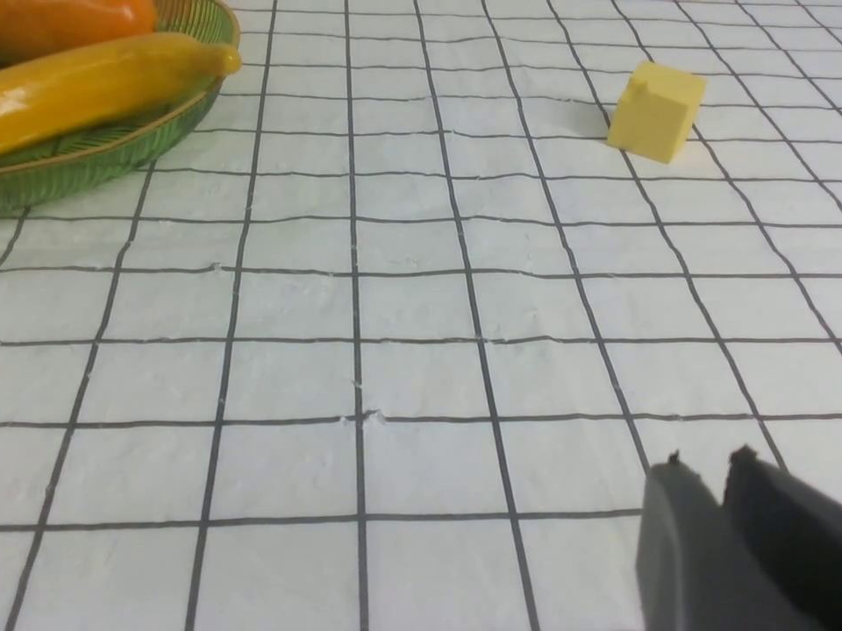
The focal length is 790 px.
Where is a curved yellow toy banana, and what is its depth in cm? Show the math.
Position in the image: (96, 84)
Edges: (13, 66), (38, 142)
Size in pixels = √((38 - 13)² + (142 - 66)²) = 80 px
Physical size ≈ 3.6 cm
Distance from the camera = focal length · physical size / size in pixels = 790 · 3.6 / 80 = 35.5 cm
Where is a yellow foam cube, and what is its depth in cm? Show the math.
Position in the image: (661, 97)
Edges: (642, 155), (671, 68)
Size in pixels = √((671 - 642)² + (155 - 68)²) = 92 px
Physical size ≈ 4.6 cm
Distance from the camera = focal length · physical size / size in pixels = 790 · 4.6 / 92 = 39.5 cm
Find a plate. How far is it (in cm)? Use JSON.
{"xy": [61, 167], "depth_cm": 33.5}
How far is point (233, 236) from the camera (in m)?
0.356
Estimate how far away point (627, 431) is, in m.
0.283
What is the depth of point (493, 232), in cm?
36.7
